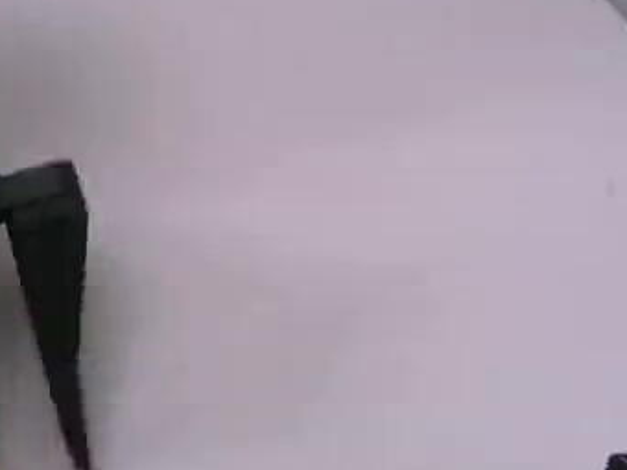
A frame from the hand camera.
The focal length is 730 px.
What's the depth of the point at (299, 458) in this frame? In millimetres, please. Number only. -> 225
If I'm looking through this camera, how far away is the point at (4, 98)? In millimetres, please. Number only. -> 285
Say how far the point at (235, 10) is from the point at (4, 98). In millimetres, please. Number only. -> 117
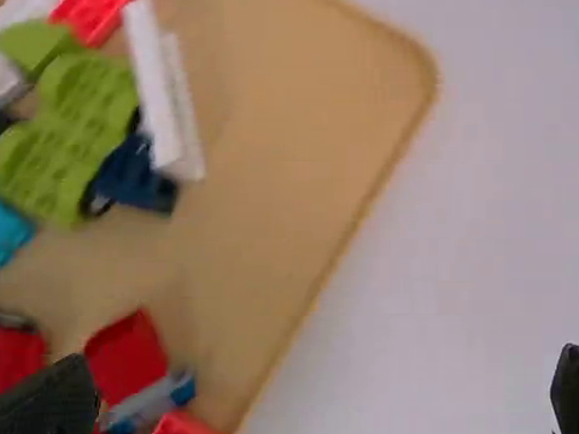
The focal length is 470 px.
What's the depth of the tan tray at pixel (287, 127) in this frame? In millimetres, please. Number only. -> 285
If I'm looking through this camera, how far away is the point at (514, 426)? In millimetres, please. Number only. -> 248
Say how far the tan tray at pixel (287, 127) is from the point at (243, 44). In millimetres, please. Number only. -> 63
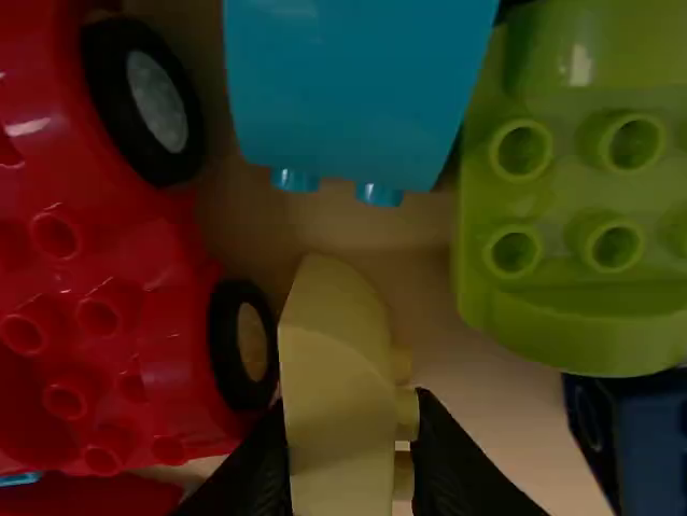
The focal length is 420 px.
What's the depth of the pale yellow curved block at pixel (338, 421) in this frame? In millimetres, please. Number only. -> 74
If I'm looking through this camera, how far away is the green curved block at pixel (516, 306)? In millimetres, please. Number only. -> 70
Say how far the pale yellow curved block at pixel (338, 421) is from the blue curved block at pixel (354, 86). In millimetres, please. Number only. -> 55
